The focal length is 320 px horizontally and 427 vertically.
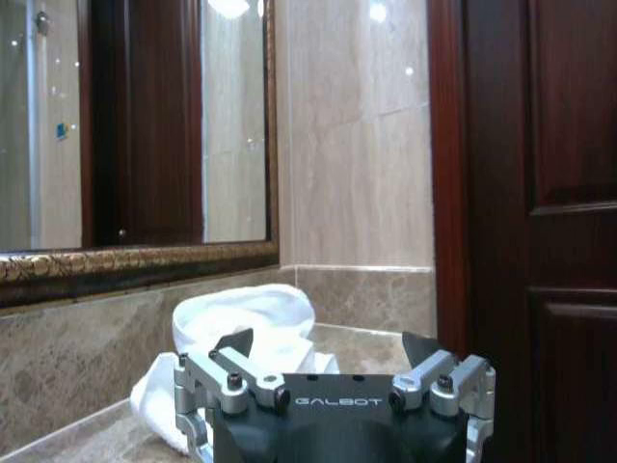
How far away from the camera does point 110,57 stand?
5.022 ft

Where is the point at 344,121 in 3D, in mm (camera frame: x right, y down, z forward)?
(88, -231, 851)

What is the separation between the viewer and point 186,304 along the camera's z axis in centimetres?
45.7

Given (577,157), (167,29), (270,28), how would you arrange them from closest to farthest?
(577,157) → (270,28) → (167,29)

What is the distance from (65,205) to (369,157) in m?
1.58

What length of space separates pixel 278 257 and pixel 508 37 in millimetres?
690

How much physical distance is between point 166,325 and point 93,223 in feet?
3.91

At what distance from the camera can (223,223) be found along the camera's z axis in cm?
104.9

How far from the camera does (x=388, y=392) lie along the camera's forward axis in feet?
0.41

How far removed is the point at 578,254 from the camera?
68.0 centimetres

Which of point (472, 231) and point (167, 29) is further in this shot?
point (167, 29)

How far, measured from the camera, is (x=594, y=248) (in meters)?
0.67

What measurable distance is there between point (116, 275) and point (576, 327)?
907mm

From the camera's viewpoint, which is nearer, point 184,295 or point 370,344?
point 184,295

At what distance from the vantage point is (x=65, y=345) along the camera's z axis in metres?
0.41

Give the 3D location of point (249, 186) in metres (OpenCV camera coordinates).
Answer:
(-0.203, -0.116, 1.012)

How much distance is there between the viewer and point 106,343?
0.46 meters

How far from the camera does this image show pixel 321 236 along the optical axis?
2.873ft

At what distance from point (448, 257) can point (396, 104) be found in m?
0.31

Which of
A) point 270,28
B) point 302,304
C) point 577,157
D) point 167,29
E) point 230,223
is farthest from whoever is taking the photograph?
point 167,29

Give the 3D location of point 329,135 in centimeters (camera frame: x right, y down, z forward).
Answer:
(4.7, -20.7, 87.3)

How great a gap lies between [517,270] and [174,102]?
131.0cm

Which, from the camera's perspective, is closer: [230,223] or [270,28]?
[270,28]
